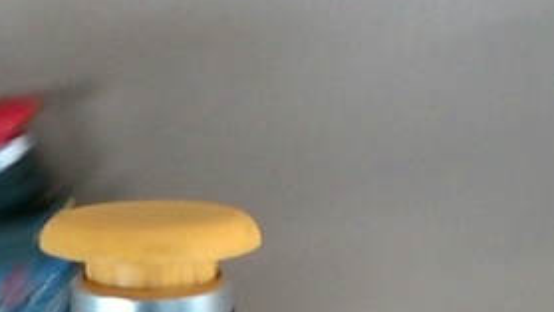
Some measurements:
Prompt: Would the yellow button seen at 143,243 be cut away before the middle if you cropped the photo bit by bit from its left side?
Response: Yes.

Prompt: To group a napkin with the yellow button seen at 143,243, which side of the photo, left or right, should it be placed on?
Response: Left.

